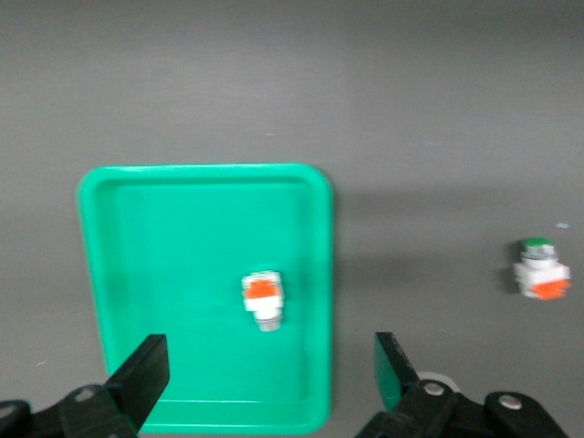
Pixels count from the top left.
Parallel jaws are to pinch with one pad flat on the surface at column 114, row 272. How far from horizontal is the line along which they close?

23°.

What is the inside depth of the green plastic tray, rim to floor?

0.028 m.

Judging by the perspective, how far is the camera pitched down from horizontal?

77°.

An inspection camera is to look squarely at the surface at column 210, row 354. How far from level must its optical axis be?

89°.

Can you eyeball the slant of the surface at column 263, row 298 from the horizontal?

3°.

